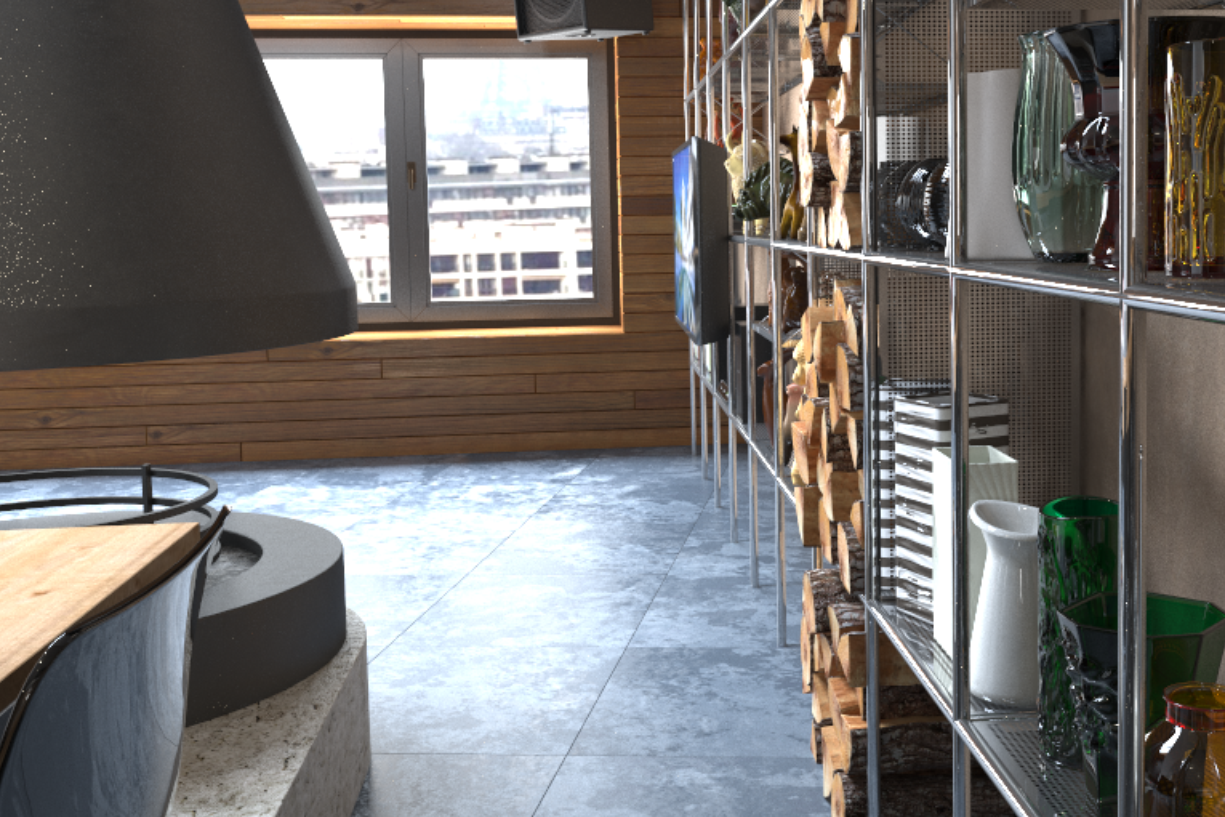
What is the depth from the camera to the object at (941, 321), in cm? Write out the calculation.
Opposite edges: (854, 310), (1054, 328)
True size parallel to the image plane ~ 34.3 cm
Size in the image = sqrt((1054 - 854)**2 + (328 - 310)**2) = 201 px
Focal length ~ 1420 px
Depth = focal length * true size / size in the image = 1420 * 34.3 / 201 = 242.3 cm
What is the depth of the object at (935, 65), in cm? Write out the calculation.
Opposite edges: (841, 50), (1032, 50)
True size parallel to the image plane ~ 31.9 cm
Size in the image = 1032 - 841 = 191 px
Depth = focal length * true size / size in the image = 1420 * 31.9 / 191 = 237.2 cm
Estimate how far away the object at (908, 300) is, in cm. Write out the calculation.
Opposite edges: (836, 286), (1001, 305)
True size parallel to the image plane ~ 30.6 cm
Size in the image = sqrt((1001 - 836)**2 + (305 - 286)**2) = 166 px
Depth = focal length * true size / size in the image = 1420 * 30.6 / 166 = 261.8 cm
